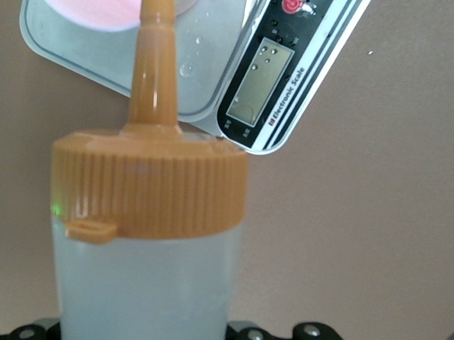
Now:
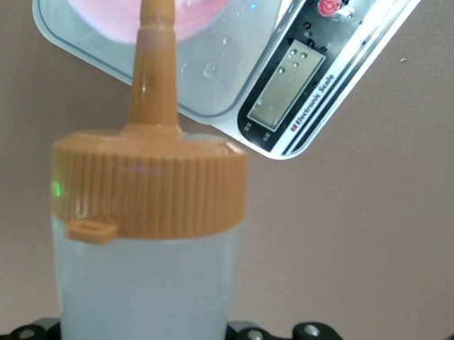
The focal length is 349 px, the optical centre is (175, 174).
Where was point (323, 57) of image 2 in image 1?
[292, 52]
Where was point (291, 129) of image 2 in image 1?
[269, 124]
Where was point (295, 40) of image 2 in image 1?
[264, 38]
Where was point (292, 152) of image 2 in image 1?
[272, 146]
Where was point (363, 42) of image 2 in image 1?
[327, 35]
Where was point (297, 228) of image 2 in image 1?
[286, 225]
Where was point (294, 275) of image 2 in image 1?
[288, 276]
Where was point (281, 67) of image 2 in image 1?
[254, 64]
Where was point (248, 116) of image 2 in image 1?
[227, 113]
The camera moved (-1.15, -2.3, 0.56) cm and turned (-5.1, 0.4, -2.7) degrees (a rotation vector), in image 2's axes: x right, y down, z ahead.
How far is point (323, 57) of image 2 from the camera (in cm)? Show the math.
In image 1: (292, 52)
Lens distortion: small
Corrected for the turn = (292, 52) rotated by (5.1, -0.4, 2.7) degrees = (300, 22)
Disparity in y = 22 - 57 = -35 px
Pixels from centre = 22 - 174 = -152 px
Depth = (focal length * move down - pixels from centre * move ahead) / disparity = (349 * (-2.3) - (-152) * 0.56) / (-35) = (-802.7 - (-85.12)) / (-35) = -717.58 / (-35) = 20.5 cm
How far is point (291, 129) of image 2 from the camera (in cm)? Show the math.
In image 1: (269, 124)
Lens distortion: small
Corrected for the turn = (269, 124) rotated by (5.1, -0.4, 2.7) degrees = (271, 96)
Disparity in y = 96 - 129 = -33 px
Pixels from centre = 96 - 174 = -78 px
Depth = (focal length * move down - pixels from centre * move ahead) / disparity = (349 * (-2.3) - (-78) * 0.56) / (-33) = (-802.7 - (-43.68)) / (-33) = -759.02 / (-33) = 23.0 cm
